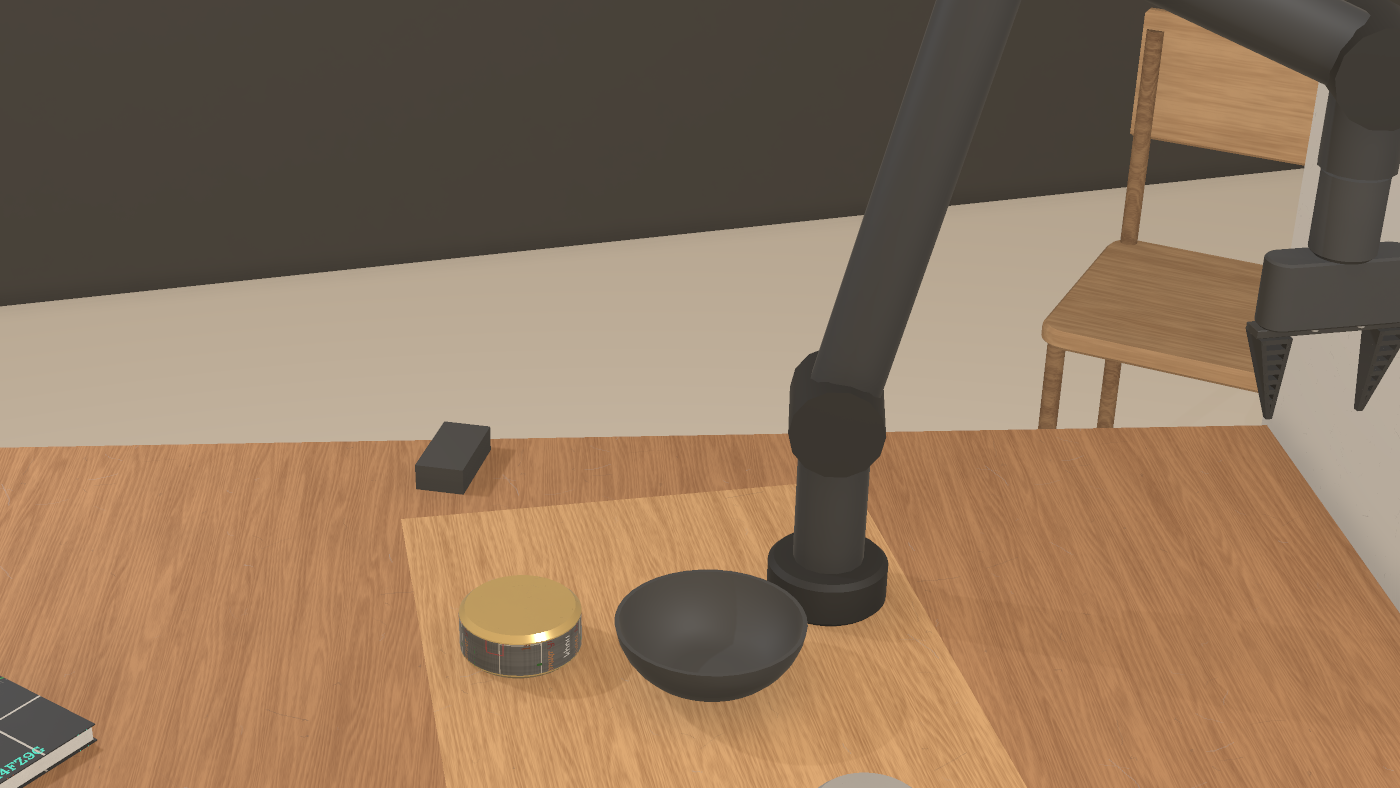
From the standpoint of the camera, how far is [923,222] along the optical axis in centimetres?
132.1

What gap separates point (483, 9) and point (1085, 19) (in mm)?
1408

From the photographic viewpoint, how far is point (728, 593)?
1.427 meters

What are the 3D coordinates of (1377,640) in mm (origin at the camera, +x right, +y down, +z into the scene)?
(486, 177, 1447)

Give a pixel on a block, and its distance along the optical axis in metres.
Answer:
[453, 458], 1.612 metres

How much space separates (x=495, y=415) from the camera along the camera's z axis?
12.226ft

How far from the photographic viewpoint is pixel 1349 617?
1473mm

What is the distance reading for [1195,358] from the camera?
2944 mm

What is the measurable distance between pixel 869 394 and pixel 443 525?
1.236 ft

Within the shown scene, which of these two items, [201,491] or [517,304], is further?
[517,304]

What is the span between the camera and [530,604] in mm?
1400

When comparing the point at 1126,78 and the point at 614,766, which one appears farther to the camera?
the point at 1126,78

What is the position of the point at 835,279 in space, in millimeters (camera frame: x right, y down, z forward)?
(290, -245, 4322)

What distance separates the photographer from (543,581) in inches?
56.16

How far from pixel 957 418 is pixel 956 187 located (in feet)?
3.579

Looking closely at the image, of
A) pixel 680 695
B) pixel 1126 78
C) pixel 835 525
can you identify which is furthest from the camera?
pixel 1126 78

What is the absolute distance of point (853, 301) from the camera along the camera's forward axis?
135.4 centimetres

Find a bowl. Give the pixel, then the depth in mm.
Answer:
(710, 633), 1421 mm

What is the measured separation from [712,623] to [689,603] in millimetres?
21
